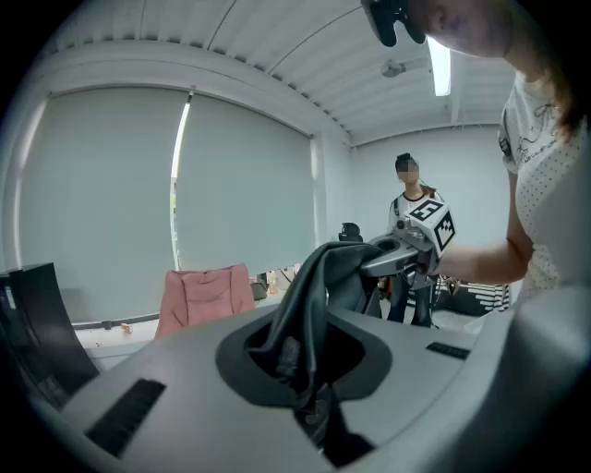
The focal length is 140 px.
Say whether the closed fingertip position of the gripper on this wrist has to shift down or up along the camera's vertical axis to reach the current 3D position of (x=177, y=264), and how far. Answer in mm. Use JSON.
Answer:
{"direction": "down", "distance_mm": 190}

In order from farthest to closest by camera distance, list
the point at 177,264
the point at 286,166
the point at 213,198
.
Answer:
the point at 286,166, the point at 213,198, the point at 177,264

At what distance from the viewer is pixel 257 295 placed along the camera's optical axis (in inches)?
53.51

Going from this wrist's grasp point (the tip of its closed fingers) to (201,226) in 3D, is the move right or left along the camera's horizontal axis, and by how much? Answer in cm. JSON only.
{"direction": "left", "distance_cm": 84.1}

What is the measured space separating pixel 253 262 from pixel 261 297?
1.269 feet

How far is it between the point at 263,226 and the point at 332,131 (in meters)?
1.961

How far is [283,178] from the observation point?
5.442ft

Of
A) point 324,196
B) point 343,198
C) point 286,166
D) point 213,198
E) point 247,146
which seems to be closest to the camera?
point 213,198

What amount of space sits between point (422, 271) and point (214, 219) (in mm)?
1381

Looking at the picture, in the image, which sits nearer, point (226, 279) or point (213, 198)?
point (226, 279)

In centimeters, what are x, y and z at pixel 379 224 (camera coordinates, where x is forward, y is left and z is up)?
(232.1, -150.3, 20.7)

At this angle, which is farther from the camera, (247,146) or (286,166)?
(286,166)

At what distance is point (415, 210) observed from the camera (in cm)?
26.6

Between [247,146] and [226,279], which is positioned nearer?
[226,279]

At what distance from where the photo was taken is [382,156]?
7.047 feet

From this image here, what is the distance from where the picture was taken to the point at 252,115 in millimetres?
1301

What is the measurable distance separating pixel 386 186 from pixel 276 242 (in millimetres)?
2162

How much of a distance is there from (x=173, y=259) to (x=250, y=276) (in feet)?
2.490

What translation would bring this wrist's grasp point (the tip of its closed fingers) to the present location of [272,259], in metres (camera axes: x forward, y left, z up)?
(1.484, 0.295, -0.225)

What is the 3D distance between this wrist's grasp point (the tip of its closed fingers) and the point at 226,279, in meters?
1.072

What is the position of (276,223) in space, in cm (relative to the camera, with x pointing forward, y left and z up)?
(162.0, 24.6, 14.4)

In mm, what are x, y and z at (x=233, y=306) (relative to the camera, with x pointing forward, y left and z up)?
(896, 467, -516)

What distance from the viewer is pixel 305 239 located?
1.956 metres

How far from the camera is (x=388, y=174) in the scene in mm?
2141

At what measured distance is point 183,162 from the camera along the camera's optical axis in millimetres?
913

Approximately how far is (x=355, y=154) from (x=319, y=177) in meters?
1.244

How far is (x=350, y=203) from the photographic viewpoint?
96.67 inches
